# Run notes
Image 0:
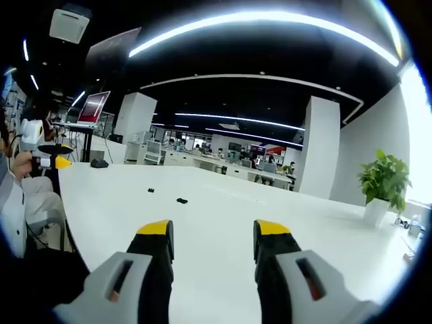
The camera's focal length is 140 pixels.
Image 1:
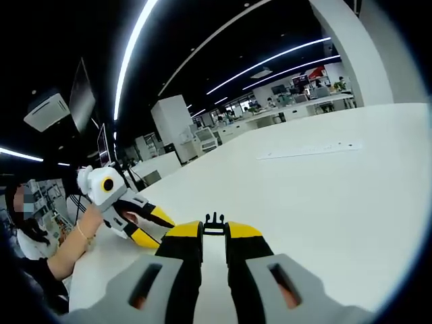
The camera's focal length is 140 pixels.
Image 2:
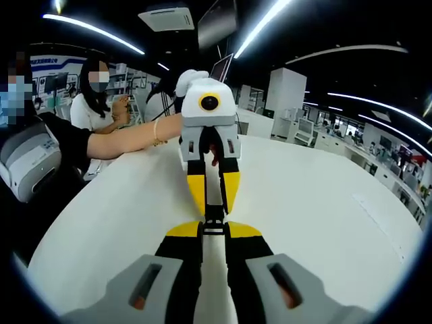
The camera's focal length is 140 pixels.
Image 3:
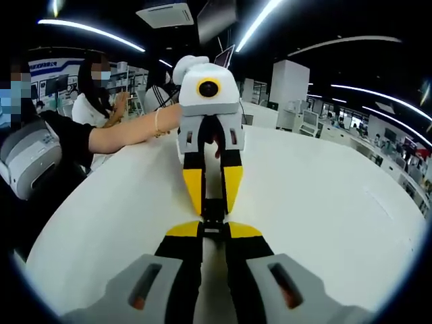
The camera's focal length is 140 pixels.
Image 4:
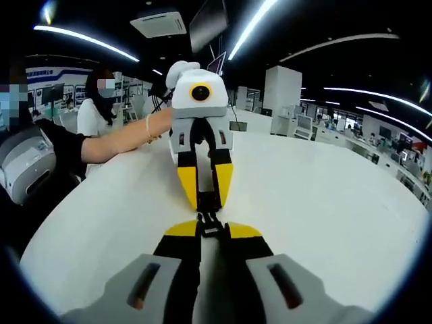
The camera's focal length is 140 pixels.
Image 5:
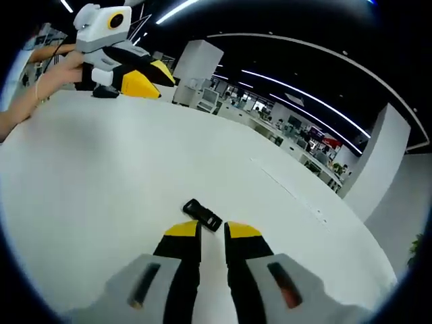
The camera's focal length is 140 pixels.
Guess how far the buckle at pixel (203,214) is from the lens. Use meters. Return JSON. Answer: {"estimate_m": 0.15}
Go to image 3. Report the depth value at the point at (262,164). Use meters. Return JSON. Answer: {"estimate_m": 0.28}
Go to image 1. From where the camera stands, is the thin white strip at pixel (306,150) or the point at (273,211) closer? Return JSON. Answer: {"estimate": "point at (273,211)"}
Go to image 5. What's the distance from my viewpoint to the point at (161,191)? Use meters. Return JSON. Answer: {"estimate_m": 0.16}
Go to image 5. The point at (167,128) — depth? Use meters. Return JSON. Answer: {"estimate_m": 0.34}
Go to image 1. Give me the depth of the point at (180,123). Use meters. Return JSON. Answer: {"estimate_m": 4.88}
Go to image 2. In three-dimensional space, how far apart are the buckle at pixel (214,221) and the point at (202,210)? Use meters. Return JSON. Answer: {"estimate_m": 0.02}
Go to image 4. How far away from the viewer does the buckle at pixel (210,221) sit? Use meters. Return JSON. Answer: {"estimate_m": 0.14}
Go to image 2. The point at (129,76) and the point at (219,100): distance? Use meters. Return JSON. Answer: {"estimate_m": 5.71}
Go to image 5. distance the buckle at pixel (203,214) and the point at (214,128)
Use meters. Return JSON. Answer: {"estimate_m": 0.44}
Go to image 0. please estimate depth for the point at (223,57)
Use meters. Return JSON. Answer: {"estimate_m": 2.21}
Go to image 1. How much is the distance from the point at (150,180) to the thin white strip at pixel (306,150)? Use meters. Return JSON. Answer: {"estimate_m": 1.96}
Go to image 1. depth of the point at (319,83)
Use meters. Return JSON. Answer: {"estimate_m": 2.94}
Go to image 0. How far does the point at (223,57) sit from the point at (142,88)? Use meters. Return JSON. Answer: {"estimate_m": 3.40}
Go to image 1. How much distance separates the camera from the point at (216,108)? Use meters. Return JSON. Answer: {"estimate_m": 5.10}
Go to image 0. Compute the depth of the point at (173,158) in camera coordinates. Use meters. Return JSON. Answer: {"estimate_m": 3.21}
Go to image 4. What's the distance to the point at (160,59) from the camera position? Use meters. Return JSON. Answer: {"estimate_m": 3.86}
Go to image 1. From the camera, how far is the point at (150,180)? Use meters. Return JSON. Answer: {"estimate_m": 1.86}
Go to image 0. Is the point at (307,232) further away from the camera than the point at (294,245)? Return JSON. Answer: {"estimate": true}
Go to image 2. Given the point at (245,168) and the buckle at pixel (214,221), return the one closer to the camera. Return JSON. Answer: {"estimate": "buckle at pixel (214,221)"}
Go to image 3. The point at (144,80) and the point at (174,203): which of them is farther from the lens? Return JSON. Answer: {"estimate": "point at (144,80)"}
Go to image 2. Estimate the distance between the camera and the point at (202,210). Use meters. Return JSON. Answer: {"estimate_m": 0.15}
